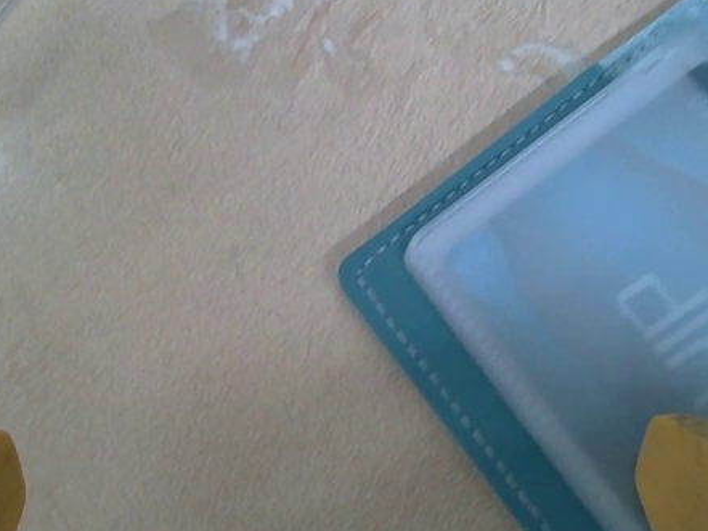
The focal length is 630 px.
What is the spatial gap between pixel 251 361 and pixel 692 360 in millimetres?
75

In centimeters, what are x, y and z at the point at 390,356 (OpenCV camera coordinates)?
(0.7, 1.6, 11.6)

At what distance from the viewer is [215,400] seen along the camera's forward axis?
12.1 centimetres

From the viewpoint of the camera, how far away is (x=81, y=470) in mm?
126

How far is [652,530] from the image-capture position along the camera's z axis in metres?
0.10

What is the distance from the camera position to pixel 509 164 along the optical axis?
0.11 meters

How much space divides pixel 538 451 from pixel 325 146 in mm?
66

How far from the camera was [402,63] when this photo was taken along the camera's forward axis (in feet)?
0.38

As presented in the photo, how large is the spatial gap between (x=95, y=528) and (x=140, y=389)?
0.03m

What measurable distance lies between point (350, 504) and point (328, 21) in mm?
91

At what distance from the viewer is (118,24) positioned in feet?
0.41

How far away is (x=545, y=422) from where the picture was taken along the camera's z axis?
0.11 metres

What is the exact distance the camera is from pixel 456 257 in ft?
0.36

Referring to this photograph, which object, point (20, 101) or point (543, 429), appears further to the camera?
point (20, 101)

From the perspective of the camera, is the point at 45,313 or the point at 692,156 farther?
the point at 45,313

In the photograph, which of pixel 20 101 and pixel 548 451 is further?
pixel 20 101

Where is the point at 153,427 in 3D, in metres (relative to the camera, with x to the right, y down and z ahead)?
(-0.040, 0.032, 0.123)

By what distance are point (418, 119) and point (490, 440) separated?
5.8 centimetres

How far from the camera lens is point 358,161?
117mm

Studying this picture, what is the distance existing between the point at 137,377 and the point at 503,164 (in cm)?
8.1

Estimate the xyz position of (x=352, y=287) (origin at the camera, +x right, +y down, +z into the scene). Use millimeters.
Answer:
(0, 4, 116)
